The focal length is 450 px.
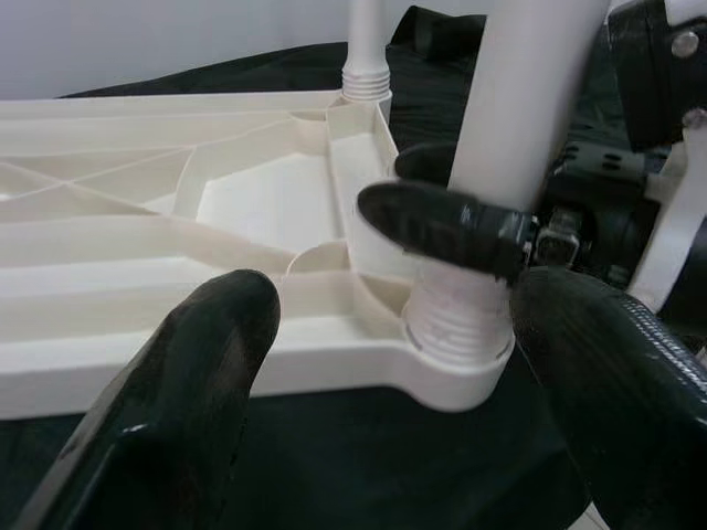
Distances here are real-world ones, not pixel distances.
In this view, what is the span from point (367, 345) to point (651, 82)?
0.438 feet

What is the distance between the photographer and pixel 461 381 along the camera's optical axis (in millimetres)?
189

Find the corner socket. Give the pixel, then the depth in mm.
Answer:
(442,381), 191 mm

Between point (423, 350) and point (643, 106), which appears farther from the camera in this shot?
point (423, 350)

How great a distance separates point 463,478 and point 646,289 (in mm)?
106

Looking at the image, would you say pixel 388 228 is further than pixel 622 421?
Yes

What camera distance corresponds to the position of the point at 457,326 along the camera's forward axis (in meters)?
0.184

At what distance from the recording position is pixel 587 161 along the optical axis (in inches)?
5.72

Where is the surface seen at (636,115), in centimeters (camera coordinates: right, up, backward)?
(7.3, 3.9, -11.8)

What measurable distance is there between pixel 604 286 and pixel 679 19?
0.238ft

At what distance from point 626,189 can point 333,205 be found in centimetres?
19.4

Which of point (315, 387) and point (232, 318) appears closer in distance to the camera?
point (232, 318)

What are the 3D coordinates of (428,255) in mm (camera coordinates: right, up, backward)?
(22, 3, -147)

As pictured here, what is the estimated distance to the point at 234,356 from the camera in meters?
0.073

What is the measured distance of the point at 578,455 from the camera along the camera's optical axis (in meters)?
0.073

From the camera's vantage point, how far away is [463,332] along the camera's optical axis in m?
0.184

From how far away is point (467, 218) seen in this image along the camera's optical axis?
0.135m

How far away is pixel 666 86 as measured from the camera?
0.110 m
